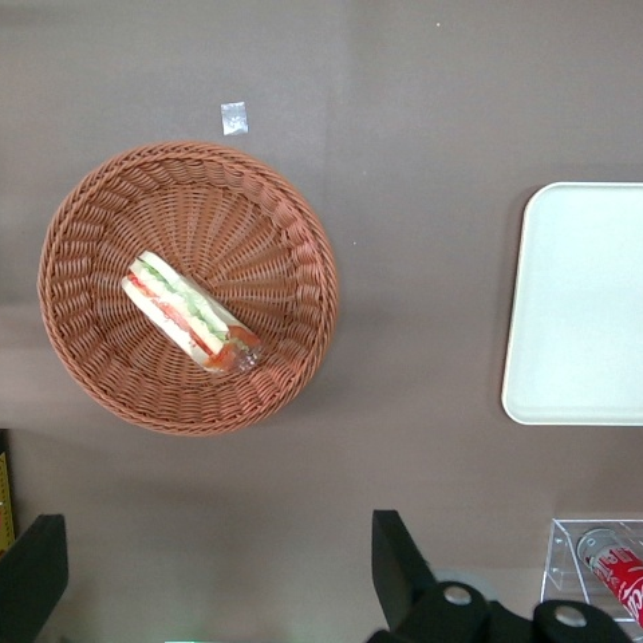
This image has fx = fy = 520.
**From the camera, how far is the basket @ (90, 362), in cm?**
Roughly 54.6 cm from the viewpoint.

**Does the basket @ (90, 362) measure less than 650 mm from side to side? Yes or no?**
Yes.

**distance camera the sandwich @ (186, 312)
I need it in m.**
Looks like 0.472 m.

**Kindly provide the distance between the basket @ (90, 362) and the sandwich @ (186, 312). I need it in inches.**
The distance is about 5.6 in.

